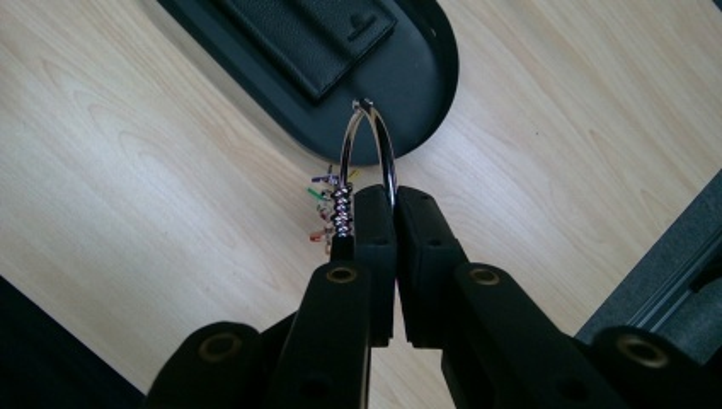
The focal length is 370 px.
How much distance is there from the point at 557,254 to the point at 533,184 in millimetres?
68

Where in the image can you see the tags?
(324,205)

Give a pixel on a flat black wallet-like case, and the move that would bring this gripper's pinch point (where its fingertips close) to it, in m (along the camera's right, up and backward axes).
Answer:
[315, 33], offset (-0.042, 0.139, -0.167)

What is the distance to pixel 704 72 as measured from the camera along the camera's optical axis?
34.6cm

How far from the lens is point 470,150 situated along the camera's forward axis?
0.32m

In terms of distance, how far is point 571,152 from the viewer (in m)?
0.33

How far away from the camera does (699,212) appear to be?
3.660 ft

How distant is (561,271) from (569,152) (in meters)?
0.11

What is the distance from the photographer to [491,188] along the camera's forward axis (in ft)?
1.06

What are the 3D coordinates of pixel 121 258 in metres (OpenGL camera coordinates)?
(-0.187, -0.041, -0.289)

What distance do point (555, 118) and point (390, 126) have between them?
0.15 m

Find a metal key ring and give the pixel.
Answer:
[366,142]

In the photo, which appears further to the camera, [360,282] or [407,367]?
[407,367]

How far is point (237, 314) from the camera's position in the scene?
30.1cm

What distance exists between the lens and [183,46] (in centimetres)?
28.7

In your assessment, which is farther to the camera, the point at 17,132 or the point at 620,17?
the point at 620,17

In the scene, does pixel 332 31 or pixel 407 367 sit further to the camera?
pixel 407 367

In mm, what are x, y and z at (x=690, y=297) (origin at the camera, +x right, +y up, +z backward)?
(1014, -281, -1123)

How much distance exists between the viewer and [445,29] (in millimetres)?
295

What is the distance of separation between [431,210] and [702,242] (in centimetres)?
145.1
